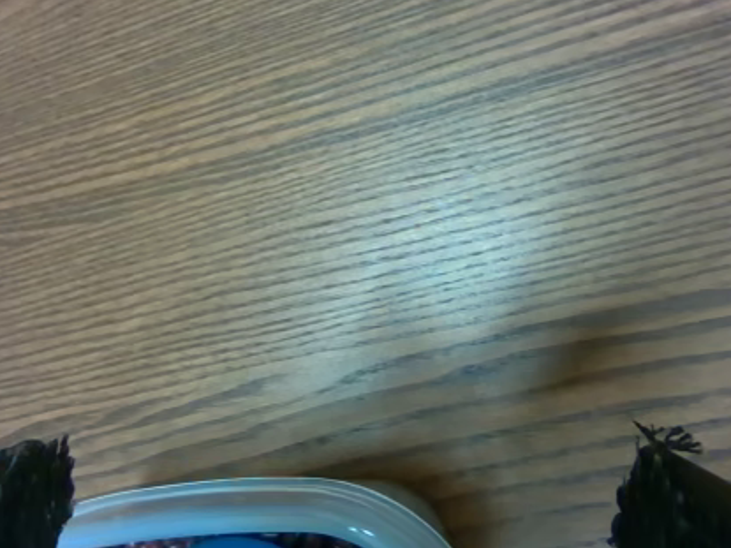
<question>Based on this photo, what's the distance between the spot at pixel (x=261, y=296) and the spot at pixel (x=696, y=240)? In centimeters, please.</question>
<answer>About 15.3 cm.</answer>
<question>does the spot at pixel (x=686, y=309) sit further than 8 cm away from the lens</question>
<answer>Yes.</answer>
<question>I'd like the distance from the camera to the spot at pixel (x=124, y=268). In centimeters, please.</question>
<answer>23.9 cm or so.</answer>
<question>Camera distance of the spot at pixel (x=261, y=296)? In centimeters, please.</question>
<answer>The camera is 22.2 cm from the spot at pixel (x=261, y=296).</answer>
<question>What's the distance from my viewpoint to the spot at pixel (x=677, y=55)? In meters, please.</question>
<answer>Its depth is about 0.187 m.</answer>
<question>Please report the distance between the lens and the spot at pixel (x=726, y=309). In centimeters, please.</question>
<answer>Estimated at 18.2 cm.</answer>
